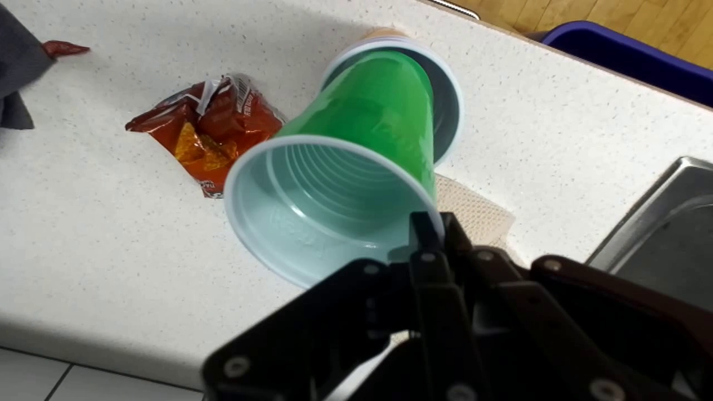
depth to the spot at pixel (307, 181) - 19.9 cm
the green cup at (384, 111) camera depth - 15.8 cm
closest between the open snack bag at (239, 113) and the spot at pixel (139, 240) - The open snack bag at (239, 113)
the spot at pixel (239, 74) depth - 37.4 cm
